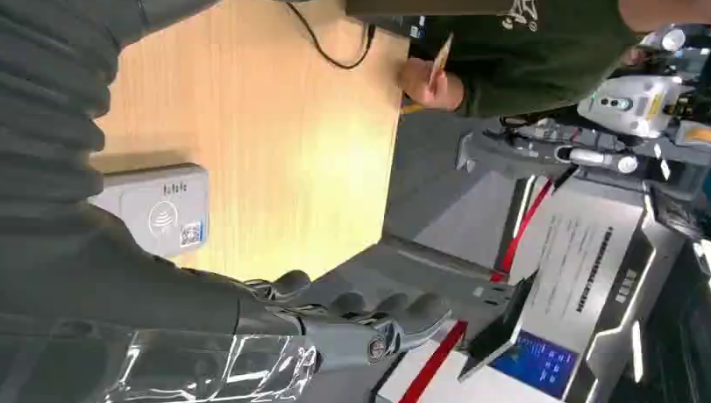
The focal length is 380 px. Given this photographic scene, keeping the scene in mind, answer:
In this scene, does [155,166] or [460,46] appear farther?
[460,46]

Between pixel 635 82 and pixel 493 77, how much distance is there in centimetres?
147.1

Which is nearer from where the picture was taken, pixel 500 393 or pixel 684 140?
pixel 684 140

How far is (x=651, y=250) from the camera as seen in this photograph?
20.387ft

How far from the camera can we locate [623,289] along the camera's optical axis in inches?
259.27

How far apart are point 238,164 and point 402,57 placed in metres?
0.396

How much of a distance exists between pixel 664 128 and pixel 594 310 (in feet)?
21.041

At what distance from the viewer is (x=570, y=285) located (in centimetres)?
705.7

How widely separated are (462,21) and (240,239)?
1.849 feet

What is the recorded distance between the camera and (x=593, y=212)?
6.520 meters

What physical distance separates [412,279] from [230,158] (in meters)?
1.269

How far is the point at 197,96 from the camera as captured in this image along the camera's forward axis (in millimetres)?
369

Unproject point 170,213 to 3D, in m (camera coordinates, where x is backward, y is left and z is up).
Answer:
(-0.346, 0.169, -0.011)

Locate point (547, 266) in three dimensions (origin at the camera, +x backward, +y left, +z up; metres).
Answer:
(-7.176, -3.652, -1.233)

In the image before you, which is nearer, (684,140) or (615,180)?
(684,140)

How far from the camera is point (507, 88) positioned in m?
0.729

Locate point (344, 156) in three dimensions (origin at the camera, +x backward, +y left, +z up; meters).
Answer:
(-0.612, 0.018, 0.072)

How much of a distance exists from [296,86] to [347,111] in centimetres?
12.4

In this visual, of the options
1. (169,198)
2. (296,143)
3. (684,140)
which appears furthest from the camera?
(684,140)

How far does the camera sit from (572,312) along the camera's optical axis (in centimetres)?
716.5

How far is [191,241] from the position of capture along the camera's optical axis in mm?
375

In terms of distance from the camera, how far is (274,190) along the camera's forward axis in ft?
1.636

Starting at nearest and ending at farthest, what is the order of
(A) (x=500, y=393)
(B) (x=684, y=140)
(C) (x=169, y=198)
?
(C) (x=169, y=198)
(B) (x=684, y=140)
(A) (x=500, y=393)
